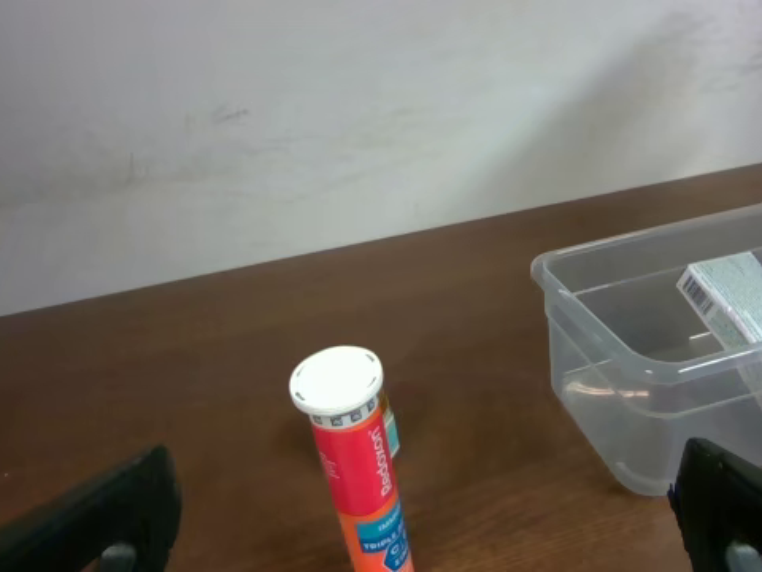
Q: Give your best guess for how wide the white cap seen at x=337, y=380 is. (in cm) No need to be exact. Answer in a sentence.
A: The physical width of the white cap seen at x=337, y=380 comes out to 3 cm.
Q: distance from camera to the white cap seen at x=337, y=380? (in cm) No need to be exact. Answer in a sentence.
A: The white cap seen at x=337, y=380 has a depth from the camera of 18 cm.
